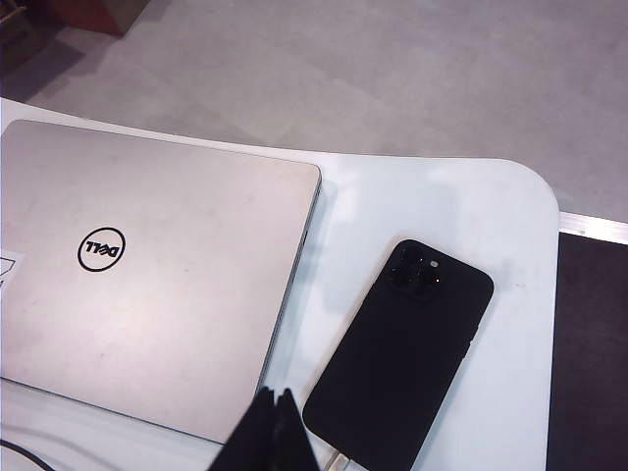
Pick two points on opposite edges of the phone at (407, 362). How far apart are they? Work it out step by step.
True size ≈ 8.1 cm
Endpoints: (345, 333), (450, 383)
Size in the image = sqrt((450 - 345)^2 + (383 - 333)^2) = 116 px
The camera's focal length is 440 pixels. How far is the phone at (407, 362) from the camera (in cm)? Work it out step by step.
Distance = focal length * true size / size in the image = 440 * 8.1 / 116 = 30.7 cm
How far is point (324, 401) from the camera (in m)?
0.32
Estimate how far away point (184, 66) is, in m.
1.48
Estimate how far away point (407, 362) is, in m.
0.32
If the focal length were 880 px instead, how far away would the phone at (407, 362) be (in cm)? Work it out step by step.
Distance = focal length * true size / size in the image = 880 * 8.1 / 116 = 61.4 cm
